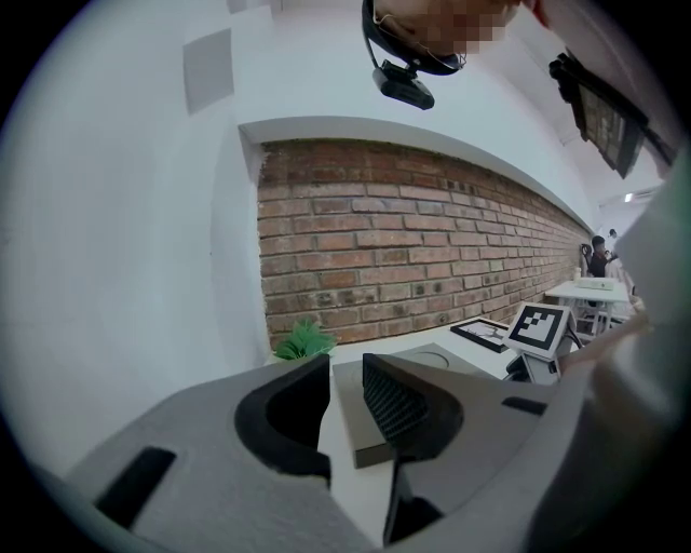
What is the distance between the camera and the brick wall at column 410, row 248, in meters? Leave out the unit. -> 0.527
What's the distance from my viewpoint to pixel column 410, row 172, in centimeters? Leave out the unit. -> 53.1
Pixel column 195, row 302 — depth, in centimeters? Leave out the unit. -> 21.5
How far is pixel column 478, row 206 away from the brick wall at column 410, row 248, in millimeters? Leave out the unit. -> 442
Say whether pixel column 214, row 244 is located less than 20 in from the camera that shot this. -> Yes
